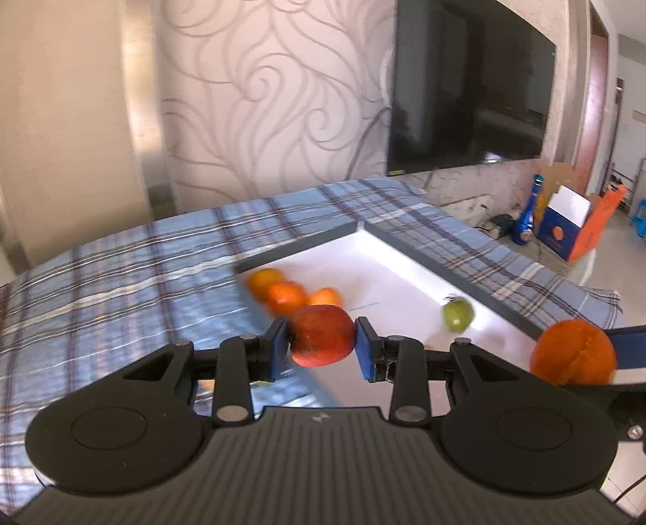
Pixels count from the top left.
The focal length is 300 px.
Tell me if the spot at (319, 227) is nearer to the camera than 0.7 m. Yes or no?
Yes.

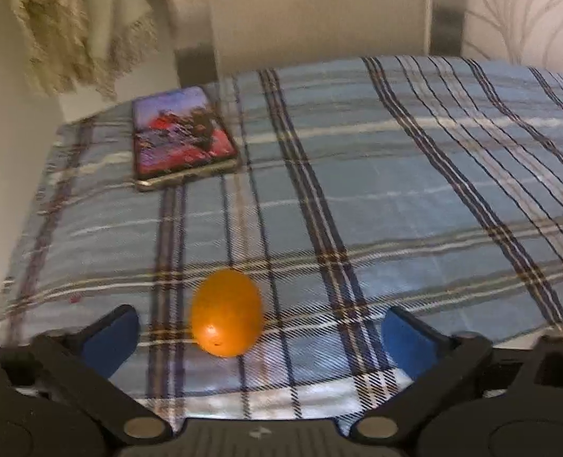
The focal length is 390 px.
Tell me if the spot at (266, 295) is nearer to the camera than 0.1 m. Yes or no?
No.

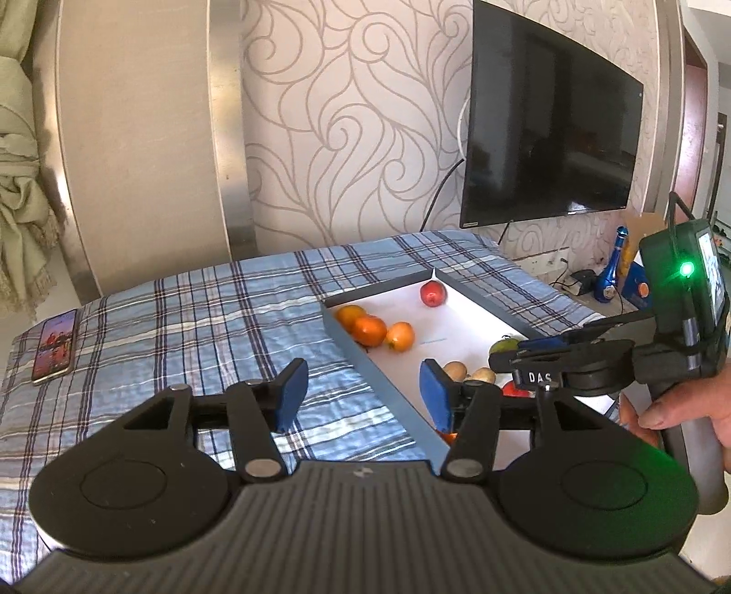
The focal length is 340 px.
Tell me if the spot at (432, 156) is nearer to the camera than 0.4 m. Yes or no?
No.

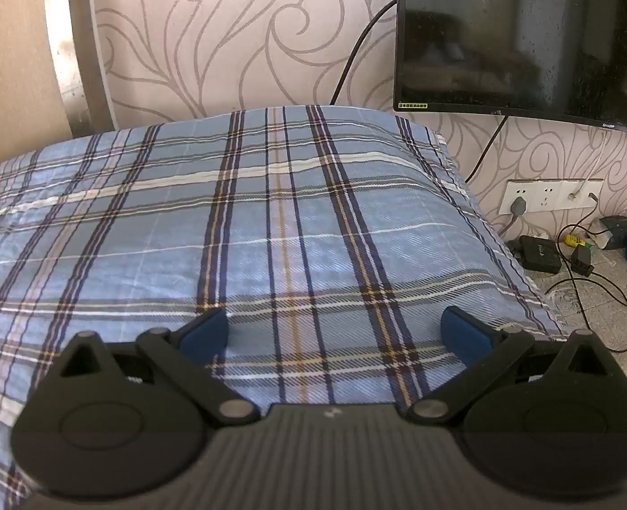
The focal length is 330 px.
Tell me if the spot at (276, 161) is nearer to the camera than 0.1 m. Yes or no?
No.

